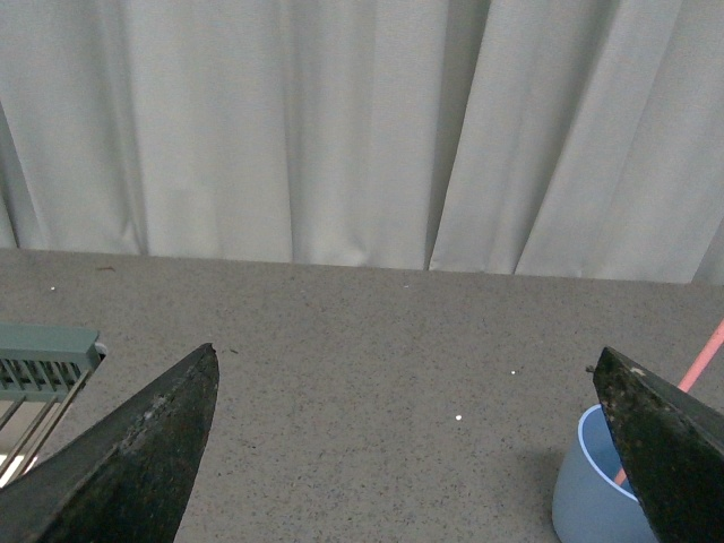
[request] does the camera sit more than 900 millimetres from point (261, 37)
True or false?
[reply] False
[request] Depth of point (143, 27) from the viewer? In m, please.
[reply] 0.489 metres
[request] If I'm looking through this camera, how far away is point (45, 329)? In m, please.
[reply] 0.467 metres
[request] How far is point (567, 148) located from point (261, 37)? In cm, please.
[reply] 38.0 centimetres
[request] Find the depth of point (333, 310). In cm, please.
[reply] 56.4 centimetres
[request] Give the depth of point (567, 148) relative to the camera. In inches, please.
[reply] 21.6 inches
